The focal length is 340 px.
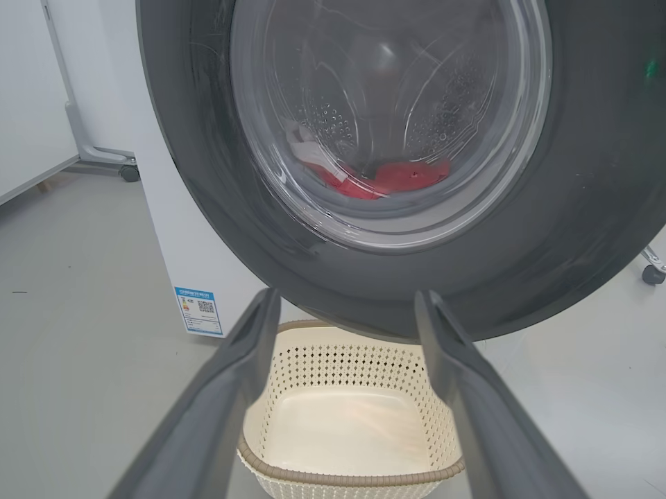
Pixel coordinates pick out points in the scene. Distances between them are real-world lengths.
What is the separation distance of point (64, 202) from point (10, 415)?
0.755 metres

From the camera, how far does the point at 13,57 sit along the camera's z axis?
0.903 m

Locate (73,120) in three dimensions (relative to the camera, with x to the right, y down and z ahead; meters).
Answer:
(-0.839, -0.417, 1.141)

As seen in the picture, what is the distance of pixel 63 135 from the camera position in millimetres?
1114

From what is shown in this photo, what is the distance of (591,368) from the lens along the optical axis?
656 mm

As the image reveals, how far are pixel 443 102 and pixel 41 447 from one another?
72.1 centimetres

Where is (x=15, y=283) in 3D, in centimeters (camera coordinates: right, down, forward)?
(-69.6, 7.4, 75.9)

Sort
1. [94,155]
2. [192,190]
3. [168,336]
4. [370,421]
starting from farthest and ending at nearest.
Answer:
1. [94,155]
2. [168,336]
3. [370,421]
4. [192,190]

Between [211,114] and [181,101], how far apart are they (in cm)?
3.2

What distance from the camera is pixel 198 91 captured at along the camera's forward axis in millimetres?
378

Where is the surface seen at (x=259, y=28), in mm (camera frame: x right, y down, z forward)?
(-78, -238, 376)

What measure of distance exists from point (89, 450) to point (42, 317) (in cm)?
33.8

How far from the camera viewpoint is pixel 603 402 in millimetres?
590

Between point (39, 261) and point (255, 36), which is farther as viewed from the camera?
point (39, 261)

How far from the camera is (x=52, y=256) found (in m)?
0.849

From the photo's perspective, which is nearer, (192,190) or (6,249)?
(192,190)

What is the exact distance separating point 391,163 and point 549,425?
1.723ft

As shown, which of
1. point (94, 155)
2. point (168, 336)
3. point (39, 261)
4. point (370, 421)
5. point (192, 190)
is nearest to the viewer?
point (192, 190)

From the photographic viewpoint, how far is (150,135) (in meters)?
0.435

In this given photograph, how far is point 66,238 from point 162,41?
0.797 metres

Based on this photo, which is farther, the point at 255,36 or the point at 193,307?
the point at 193,307

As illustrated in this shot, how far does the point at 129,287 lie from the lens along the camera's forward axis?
773mm

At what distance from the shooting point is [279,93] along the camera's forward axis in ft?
1.404
